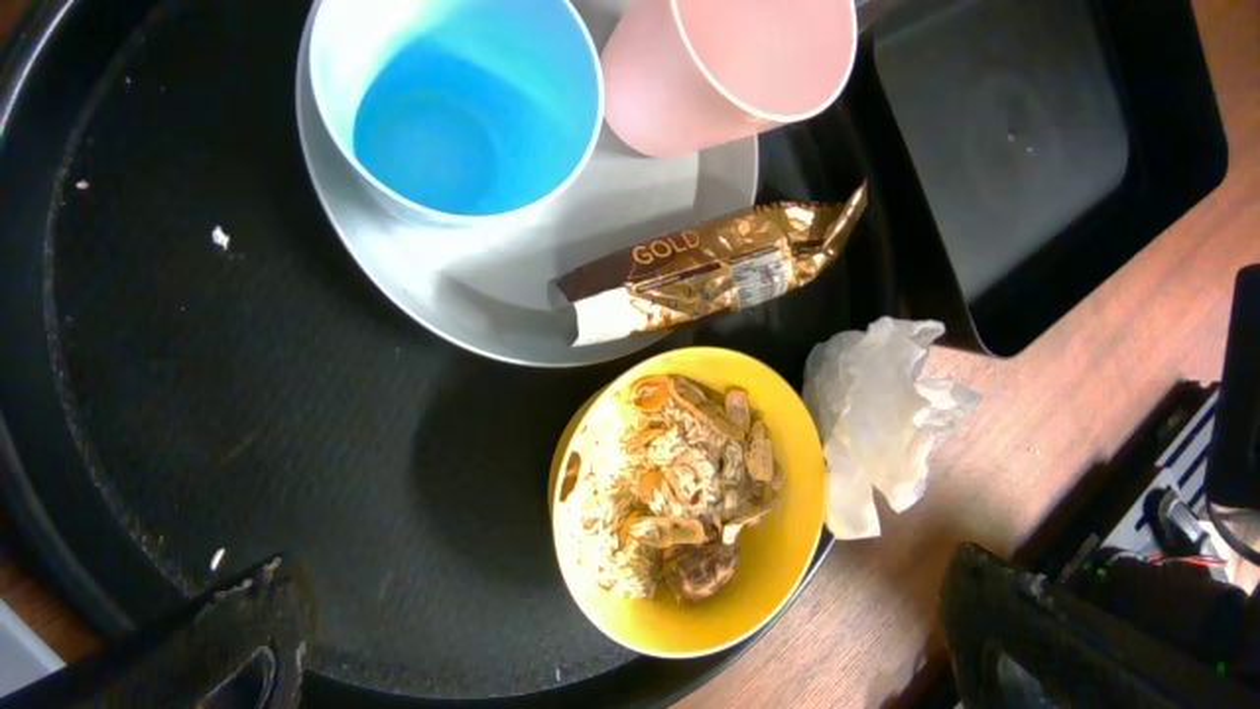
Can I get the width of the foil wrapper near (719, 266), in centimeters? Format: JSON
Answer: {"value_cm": 4}
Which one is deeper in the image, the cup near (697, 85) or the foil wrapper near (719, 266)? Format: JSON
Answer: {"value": "foil wrapper"}
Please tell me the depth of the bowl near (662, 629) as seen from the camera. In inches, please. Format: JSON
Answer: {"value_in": 10}
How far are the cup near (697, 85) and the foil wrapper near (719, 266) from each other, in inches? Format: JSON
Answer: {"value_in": 3}
